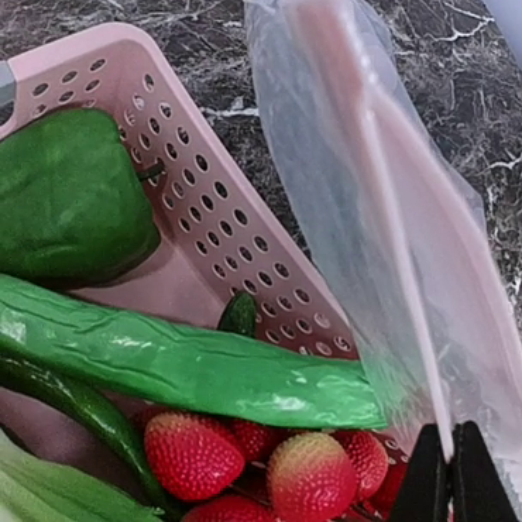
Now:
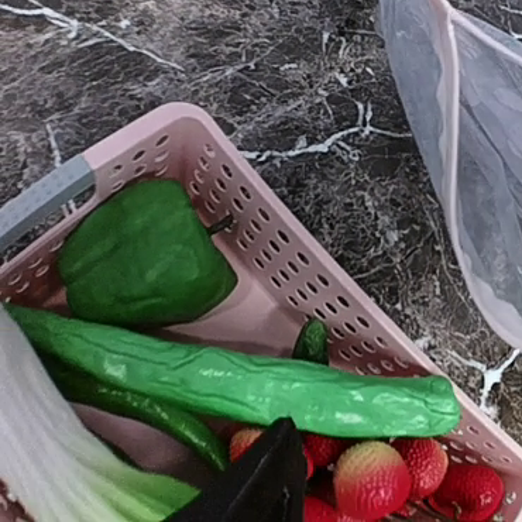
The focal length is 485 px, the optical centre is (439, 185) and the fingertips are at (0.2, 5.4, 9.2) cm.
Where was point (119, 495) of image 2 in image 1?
[12, 486]
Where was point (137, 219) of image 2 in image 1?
[58, 149]
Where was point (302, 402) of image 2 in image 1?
[234, 382]
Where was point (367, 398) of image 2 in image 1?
[311, 380]
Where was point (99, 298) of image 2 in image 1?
[2, 240]
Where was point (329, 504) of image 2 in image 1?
[262, 505]
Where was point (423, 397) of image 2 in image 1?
[374, 381]
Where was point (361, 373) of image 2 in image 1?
[297, 355]
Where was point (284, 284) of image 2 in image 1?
[211, 250]
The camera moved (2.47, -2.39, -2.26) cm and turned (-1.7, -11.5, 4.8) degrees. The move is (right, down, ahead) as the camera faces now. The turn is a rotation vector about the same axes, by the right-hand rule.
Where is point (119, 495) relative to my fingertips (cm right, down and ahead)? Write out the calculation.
Match in image 1: (12, 486)
Lens distortion: too large to triangulate
Depth: about 12.2 cm
Right of the camera: about -11.5 cm
Down from the camera: about 11.1 cm
Offset = (right, down, depth) - fingertips = (-11.5, 11.1, 12.2) - (0.2, 5.4, 9.2) = (-11.7, 5.7, 3.0) cm
Would closing now pinch that exact spot? no
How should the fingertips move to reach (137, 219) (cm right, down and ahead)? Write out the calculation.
Match in image 1: (58, 149)
Lens distortion: too large to triangulate
Depth: about 19.9 cm
Right of the camera: about -14.3 cm
Down from the camera: about 1.6 cm
Offset = (right, down, depth) - fingertips = (-14.3, 1.6, 19.9) - (0.2, 5.4, 9.2) = (-14.5, -3.8, 10.7) cm
Would closing now pinch that exact spot? no
